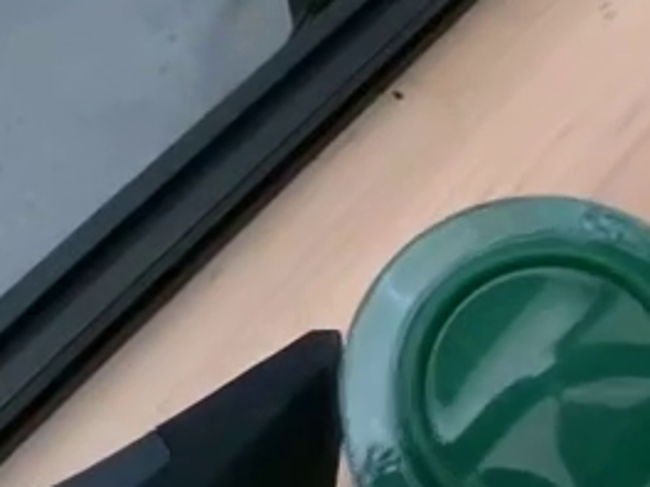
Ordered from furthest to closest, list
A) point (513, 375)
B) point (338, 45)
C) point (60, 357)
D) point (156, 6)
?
point (156, 6) → point (338, 45) → point (60, 357) → point (513, 375)

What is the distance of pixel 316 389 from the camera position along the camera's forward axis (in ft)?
0.298

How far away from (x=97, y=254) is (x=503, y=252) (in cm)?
12.7

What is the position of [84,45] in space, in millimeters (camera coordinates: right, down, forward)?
(-348, -295, 1253)

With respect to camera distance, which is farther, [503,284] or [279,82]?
[279,82]

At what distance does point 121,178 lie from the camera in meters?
1.154

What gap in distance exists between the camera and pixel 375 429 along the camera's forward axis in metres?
0.082

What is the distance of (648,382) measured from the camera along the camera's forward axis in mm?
77

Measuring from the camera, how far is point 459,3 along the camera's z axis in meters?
0.222

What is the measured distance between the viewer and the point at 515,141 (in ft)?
0.680

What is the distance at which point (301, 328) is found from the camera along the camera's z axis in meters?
0.193

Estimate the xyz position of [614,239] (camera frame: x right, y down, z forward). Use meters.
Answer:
(0.031, 0.000, 0.081)

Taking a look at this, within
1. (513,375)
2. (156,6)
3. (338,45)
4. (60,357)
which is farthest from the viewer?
(156,6)

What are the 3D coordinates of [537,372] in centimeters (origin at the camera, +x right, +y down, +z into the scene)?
(2.2, 1.3, 7.9)

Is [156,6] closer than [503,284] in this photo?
No

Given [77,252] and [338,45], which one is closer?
[77,252]

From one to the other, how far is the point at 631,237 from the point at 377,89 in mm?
142

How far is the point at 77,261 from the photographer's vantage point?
0.186 m

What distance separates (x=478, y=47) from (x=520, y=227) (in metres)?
0.148

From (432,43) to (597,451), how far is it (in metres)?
0.164

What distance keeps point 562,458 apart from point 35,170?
118.0cm

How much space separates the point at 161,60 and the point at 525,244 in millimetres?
1203

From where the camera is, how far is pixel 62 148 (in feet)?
3.880
